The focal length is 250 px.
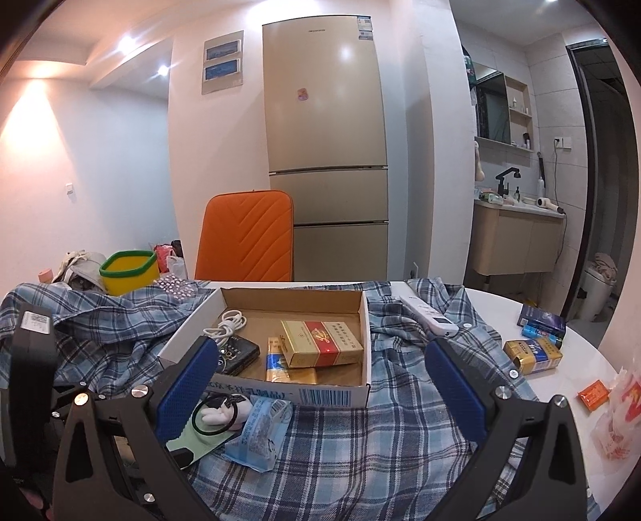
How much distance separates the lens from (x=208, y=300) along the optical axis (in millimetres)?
358

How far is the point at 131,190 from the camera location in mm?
2265

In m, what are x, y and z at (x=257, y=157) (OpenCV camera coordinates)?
(-0.415, -0.732, 1.479)

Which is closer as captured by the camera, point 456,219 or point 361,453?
point 361,453

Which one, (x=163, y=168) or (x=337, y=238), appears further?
(x=163, y=168)

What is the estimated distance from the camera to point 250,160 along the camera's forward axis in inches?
58.58

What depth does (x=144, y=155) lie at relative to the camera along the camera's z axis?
235.5cm

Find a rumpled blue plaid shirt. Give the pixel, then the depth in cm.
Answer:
[400,432], 17.8 cm

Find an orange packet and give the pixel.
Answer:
(594, 394)

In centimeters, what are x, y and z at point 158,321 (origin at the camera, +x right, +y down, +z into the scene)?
(-26.5, 8.8, 33.6)

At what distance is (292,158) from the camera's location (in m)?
0.994

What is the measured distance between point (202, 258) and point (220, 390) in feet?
2.057

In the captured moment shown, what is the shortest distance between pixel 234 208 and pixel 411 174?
117.8 centimetres

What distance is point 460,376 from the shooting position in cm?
7.2

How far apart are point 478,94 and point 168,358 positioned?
82.67 inches

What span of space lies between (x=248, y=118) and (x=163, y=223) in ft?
7.671

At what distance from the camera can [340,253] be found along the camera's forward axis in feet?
3.754

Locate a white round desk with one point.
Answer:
(568, 385)

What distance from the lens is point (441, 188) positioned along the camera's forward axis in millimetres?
1063

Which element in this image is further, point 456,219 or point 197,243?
point 197,243
